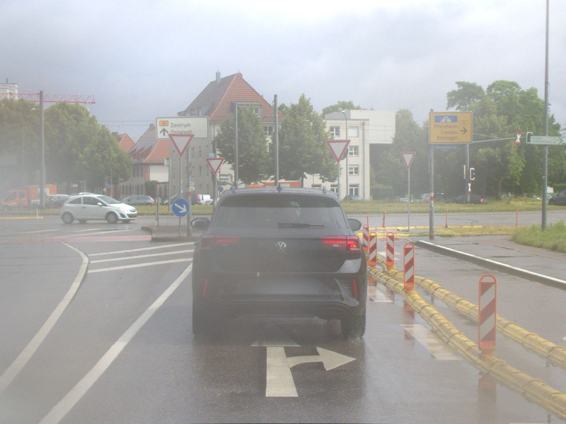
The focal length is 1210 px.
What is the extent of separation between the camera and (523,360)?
34.1 ft

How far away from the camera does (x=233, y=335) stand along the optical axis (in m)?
11.6

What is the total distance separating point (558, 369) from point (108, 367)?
384 centimetres

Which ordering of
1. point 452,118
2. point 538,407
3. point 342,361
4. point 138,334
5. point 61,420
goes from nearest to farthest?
1. point 61,420
2. point 538,407
3. point 342,361
4. point 138,334
5. point 452,118

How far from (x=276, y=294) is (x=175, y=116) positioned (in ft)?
101

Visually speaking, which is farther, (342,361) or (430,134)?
(430,134)

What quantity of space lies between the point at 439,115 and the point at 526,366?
3205cm

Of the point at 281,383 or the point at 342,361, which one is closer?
the point at 281,383

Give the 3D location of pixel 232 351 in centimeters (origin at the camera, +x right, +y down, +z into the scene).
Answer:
(-47, 132, 1151)

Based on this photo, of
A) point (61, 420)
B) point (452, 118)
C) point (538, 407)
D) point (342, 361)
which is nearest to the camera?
point (61, 420)

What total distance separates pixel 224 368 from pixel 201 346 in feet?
1.07

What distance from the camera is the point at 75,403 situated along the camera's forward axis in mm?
8664

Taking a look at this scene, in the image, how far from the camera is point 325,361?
11418 millimetres

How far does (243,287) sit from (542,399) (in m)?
3.41

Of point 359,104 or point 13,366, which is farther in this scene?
point 359,104

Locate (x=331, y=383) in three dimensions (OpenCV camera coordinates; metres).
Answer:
(0.38, 1.36, 9.65)

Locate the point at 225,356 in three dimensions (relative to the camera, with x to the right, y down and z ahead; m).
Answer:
(-0.55, 1.37, 11.56)

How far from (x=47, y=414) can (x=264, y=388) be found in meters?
1.87

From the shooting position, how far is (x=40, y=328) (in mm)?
13510

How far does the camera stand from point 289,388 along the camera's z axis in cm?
947

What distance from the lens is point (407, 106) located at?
42.2 metres

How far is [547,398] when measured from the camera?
867 centimetres

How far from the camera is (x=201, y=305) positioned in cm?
1161
